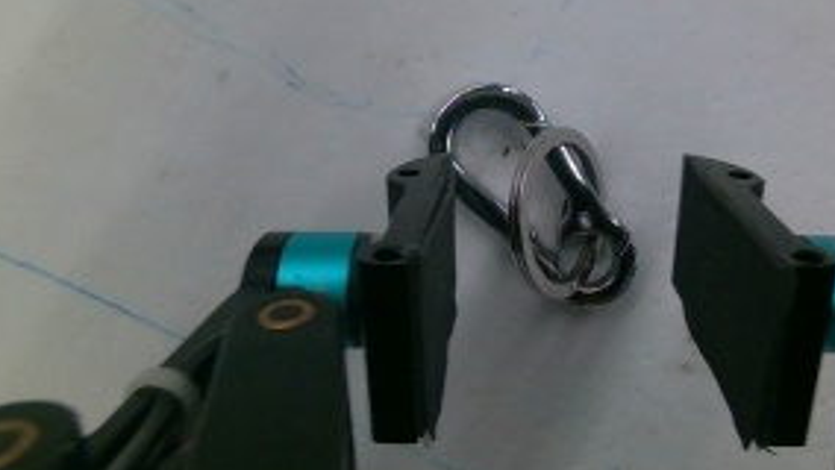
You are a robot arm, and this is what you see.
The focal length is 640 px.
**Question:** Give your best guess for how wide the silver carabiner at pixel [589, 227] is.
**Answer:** Just about 2.4 centimetres.

